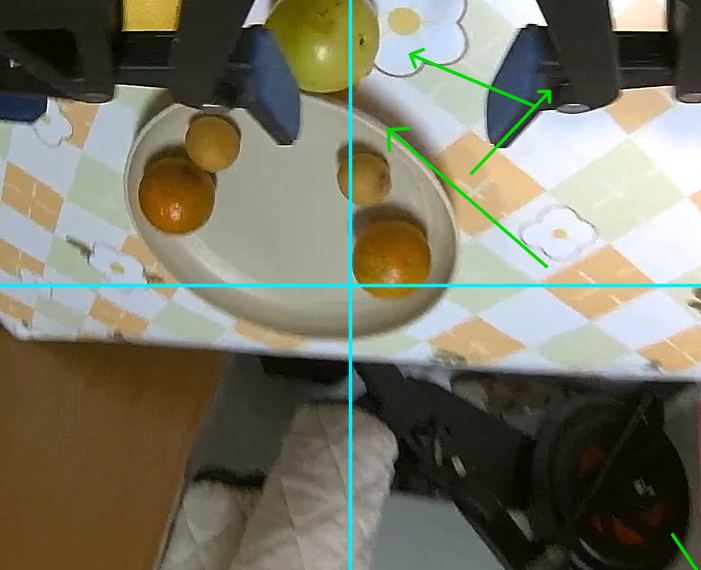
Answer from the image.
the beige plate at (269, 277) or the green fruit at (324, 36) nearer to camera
the green fruit

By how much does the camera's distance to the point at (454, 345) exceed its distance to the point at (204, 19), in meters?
0.339 metres

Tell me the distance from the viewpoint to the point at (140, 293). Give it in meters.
0.443 metres

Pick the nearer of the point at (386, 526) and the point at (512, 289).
the point at (512, 289)

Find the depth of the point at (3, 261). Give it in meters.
0.456 metres

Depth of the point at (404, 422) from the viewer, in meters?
1.017 metres

